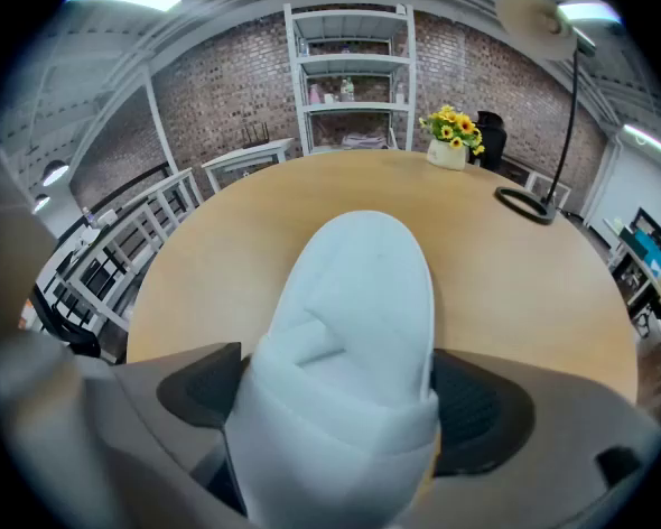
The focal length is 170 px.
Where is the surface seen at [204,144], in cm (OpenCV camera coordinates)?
(-191.3, -182.3, 191.5)

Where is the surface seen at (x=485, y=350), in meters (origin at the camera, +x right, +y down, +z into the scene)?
(0.124, 0.069, 0.096)

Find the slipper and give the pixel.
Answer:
[355,309]

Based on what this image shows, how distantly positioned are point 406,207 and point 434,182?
186mm

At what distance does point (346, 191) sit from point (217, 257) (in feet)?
0.835

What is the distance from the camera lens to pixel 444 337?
111 mm

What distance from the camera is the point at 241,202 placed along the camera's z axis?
0.336 metres

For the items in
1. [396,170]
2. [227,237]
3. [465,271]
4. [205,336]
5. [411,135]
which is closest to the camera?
[205,336]

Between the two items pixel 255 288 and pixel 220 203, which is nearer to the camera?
pixel 255 288

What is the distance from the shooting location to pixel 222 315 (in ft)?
0.473

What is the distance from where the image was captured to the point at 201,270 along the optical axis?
19.3cm

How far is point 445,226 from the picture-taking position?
21.4cm

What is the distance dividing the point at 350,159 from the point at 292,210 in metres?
0.386

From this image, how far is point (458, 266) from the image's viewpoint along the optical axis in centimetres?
16.1

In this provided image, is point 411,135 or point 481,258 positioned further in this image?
point 411,135

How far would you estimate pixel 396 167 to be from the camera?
1.432 feet

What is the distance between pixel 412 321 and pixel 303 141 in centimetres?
181.9

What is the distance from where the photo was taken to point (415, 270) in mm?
112
